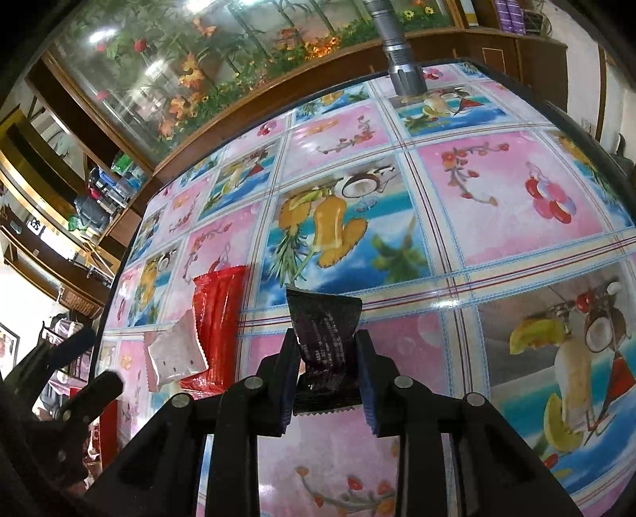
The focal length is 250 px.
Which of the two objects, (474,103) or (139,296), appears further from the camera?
(139,296)

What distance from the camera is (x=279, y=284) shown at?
7.04 inches

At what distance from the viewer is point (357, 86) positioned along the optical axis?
0.311m

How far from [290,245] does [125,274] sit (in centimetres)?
43.9

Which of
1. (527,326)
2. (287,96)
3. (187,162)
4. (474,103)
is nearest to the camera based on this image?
(527,326)

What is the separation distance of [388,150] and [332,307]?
0.167m

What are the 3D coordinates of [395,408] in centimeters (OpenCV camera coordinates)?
(2.3, 4.4, 6.9)

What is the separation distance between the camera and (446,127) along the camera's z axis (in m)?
0.189

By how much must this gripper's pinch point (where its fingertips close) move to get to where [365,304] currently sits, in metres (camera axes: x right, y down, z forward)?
(0.023, -0.018, 0.012)

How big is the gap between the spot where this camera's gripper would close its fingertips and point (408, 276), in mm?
60

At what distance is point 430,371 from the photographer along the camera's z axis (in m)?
0.107

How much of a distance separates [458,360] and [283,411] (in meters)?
0.087

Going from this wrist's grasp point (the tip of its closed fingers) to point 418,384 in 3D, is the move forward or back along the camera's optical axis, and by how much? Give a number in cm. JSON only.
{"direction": "back", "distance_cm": 5.3}

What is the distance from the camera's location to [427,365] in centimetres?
11.0

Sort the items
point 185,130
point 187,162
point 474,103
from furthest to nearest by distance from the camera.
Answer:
point 187,162 → point 185,130 → point 474,103

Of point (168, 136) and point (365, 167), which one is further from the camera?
point (168, 136)

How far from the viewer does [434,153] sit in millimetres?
178

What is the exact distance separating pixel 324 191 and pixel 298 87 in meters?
0.957

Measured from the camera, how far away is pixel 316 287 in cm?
16.4

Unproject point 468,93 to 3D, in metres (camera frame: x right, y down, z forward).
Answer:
(0.181, -0.229, 0.207)

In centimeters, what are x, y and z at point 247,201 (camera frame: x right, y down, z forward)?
(-8.8, -8.2, 26.2)

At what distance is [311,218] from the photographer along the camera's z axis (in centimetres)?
20.0

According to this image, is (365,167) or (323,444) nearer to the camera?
(323,444)

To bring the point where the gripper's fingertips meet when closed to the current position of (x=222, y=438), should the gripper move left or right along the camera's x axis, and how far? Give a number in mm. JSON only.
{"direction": "left", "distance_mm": 29}

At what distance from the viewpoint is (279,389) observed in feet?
0.246

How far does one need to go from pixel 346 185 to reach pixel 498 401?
0.634ft

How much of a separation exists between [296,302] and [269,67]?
1.178 metres
